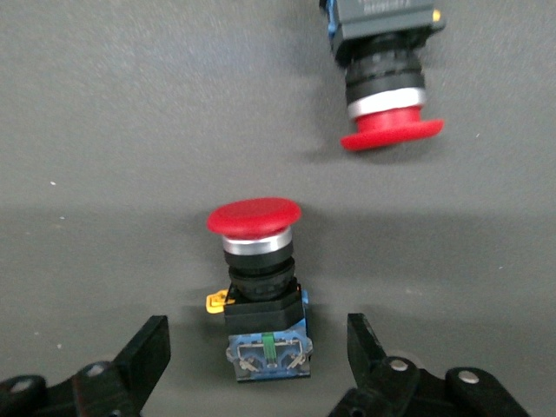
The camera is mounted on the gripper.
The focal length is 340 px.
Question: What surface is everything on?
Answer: A plain grey surface

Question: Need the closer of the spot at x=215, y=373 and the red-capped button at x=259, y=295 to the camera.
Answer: red-capped button at x=259, y=295

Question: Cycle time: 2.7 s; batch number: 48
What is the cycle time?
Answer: 2.7 s

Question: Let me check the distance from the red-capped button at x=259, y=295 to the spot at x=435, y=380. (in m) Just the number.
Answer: 0.071

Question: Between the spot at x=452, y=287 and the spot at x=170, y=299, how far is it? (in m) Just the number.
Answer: 0.141

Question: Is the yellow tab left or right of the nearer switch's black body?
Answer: Left

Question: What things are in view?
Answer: Two push-button switches and a black two-fingered gripper are in view.

